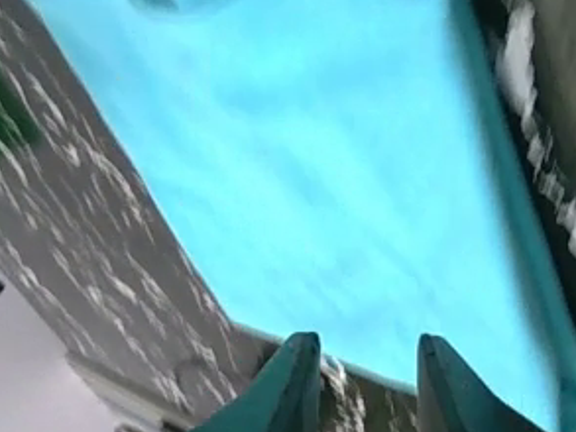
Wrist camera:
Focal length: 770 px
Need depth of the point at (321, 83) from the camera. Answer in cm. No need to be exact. 23
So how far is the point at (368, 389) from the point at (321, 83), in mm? 219
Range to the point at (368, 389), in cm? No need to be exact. 41
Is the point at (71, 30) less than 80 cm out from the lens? yes
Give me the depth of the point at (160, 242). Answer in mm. 465
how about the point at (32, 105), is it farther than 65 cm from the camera no
